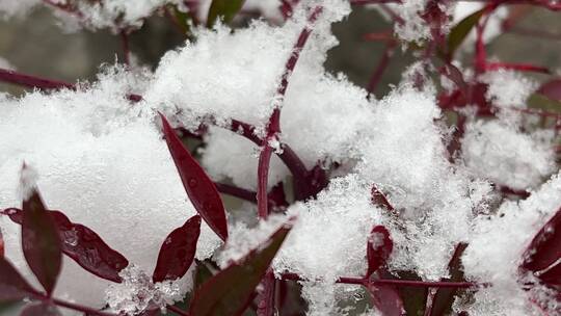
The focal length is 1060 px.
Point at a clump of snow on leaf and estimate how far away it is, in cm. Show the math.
Location: (508, 154)
Edge pixels: (462, 141), (554, 166)
Size in the image = sqrt((554 - 462)**2 + (166 - 141)**2) = 95 px
True size ~ 3.3 cm
Depth = focal length * true size / size in the image = 1060 * 3.3 / 95 = 36.8 cm
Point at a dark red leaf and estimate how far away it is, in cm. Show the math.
Location: (196, 183)
Edge pixels: (160, 113), (226, 237)
Size in the image = sqrt((226 - 160)**2 + (237 - 113)**2) = 140 px
True size ~ 3.6 cm
Depth = focal length * true size / size in the image = 1060 * 3.6 / 140 = 27.3 cm
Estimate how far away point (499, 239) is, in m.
0.29
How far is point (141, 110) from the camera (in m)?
0.33
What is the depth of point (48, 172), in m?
0.30
